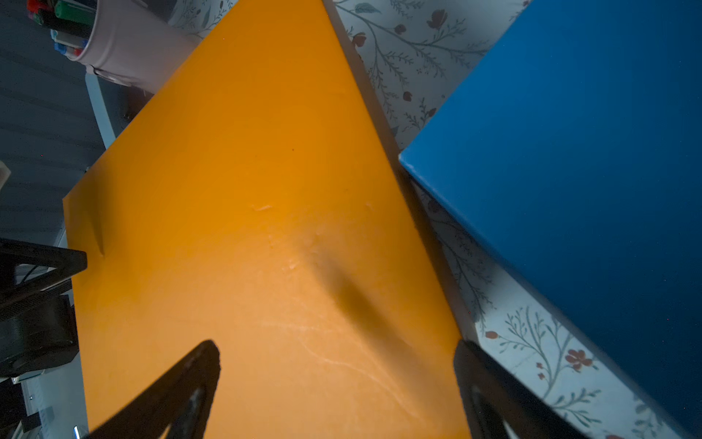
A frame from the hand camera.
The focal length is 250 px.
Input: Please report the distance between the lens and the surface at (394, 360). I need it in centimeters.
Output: The surface at (394, 360) sits about 11.0 cm away.
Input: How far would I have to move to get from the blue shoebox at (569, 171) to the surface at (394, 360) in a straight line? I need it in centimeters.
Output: 9.6 cm
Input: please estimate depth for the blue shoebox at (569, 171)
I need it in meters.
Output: It's roughly 0.084 m from the lens.
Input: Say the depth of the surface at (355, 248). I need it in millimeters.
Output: Somewhere near 120 mm.
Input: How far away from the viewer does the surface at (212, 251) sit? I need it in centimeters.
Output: 16.1 cm.
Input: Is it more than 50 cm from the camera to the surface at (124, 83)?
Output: no
